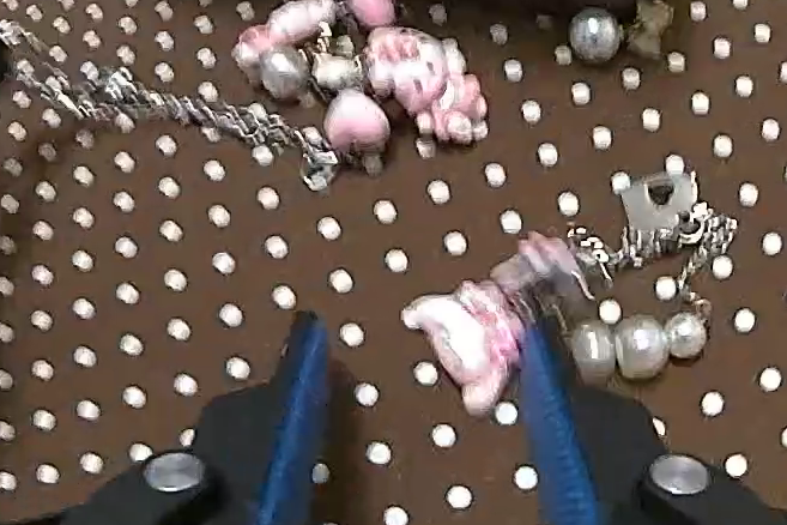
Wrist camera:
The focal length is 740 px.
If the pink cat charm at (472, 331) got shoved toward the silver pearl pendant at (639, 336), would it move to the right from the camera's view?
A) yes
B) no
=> A)
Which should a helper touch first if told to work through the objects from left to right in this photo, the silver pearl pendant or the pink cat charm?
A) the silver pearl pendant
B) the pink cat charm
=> B)
